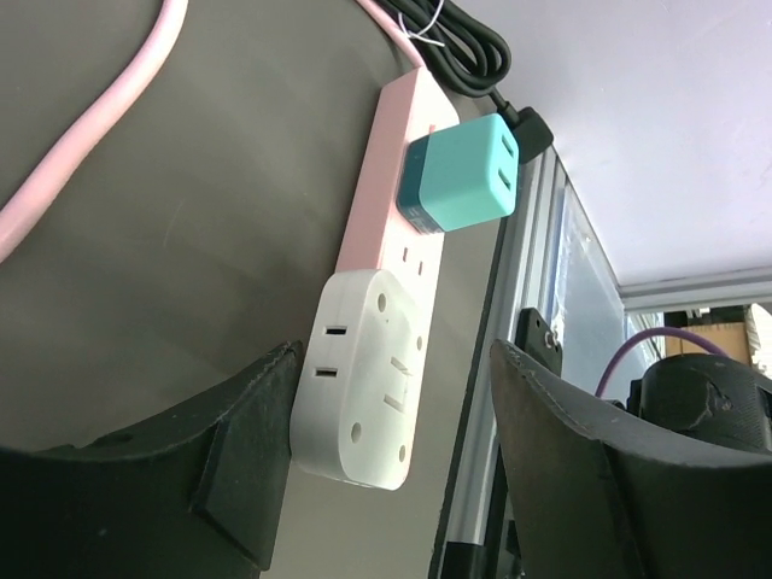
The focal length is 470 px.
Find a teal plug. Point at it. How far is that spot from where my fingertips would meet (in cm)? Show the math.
Where the fingertips would meet: at (395, 351), depth ≈ 14.9 cm
Teal plug: at (460, 175), depth ≈ 18.8 cm
Forward = object depth − fingertip depth = 18.8 − 14.9 = 3.9 cm
Right of the fingertips ≈ 2.6 cm
Down from the fingertips ≈ -6.5 cm
Distance = √(forward² + right² + down²) = √(3.9² + 2.6² + (-6.5)²) = 8.0 cm
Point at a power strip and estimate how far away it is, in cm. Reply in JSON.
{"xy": [381, 241], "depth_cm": 19.6}
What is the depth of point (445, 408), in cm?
26.6
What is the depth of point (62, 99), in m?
0.13
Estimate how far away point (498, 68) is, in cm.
31.8
